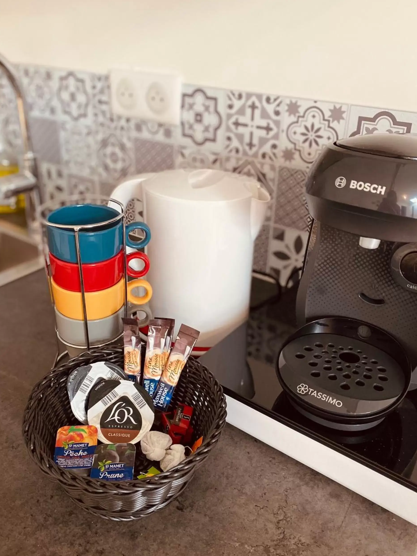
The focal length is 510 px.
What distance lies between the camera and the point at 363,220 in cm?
50

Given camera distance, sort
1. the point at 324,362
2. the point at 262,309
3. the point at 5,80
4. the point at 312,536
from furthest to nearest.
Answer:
the point at 5,80 → the point at 262,309 → the point at 324,362 → the point at 312,536

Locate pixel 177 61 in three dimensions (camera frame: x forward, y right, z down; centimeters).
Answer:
(89, -5, -38)

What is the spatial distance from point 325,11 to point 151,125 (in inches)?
15.0

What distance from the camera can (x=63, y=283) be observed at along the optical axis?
0.64 meters

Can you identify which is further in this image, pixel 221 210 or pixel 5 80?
pixel 5 80

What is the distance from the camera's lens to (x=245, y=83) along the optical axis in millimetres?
834

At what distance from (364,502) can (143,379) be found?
28 cm

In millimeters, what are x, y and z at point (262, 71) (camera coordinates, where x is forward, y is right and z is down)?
(810, 85, -327)

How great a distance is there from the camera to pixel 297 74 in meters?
0.78

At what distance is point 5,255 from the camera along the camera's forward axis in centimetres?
122

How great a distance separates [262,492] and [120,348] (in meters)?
0.23

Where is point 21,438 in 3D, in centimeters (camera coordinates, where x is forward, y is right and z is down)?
(63, -23, 20)

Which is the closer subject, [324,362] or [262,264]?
[324,362]

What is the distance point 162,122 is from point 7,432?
0.60m

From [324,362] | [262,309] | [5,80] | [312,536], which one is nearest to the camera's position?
[312,536]

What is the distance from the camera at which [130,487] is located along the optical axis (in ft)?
1.50

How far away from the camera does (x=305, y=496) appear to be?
0.57 m

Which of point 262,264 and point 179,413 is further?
point 262,264

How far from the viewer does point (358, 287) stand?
648 millimetres

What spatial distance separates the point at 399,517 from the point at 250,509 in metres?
0.16

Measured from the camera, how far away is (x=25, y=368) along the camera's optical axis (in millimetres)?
747

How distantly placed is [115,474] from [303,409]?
0.22 meters
